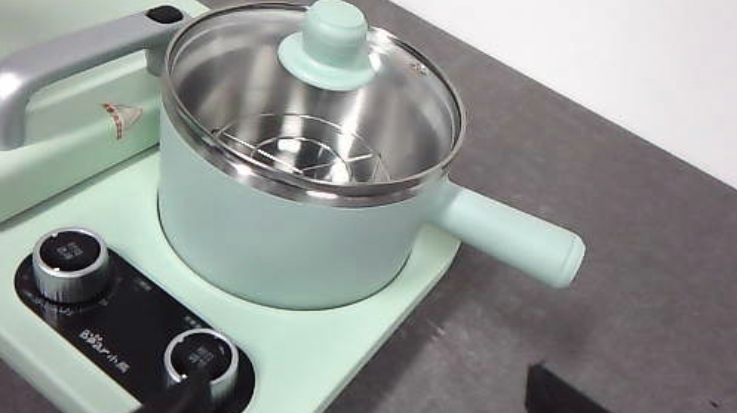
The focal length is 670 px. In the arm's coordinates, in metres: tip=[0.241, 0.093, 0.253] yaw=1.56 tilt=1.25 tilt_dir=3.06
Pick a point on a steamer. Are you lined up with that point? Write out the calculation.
Steamer: pixel (269, 240)
Going straight down, the gripper lands: below the image
Gap right in the image ≈ -0.025 m
Gap up in the image ≈ 0.166 m
Image right, in the arm's axes = (cos(yaw), sin(yaw)) = (cos(1.56), sin(1.56)) = (0.011, 1.000)
Image up, in the arm's axes = (-sin(yaw), cos(yaw)) = (-1.000, 0.011)
Move = gap right × image right + gap up × image up = -0.025 × (0.011, 1.000) + 0.166 × (-1.000, 0.011) = (-0.166, -0.023) m
New position = tip + move = (0.241, 0.093) + (-0.166, -0.023) = (0.075, 0.070) m
Length of the move = √((-0.166)² + (-0.023)²) = 0.168 m
Lined up (within 0.02 m)? 0.168 ≥ 0.02, so no
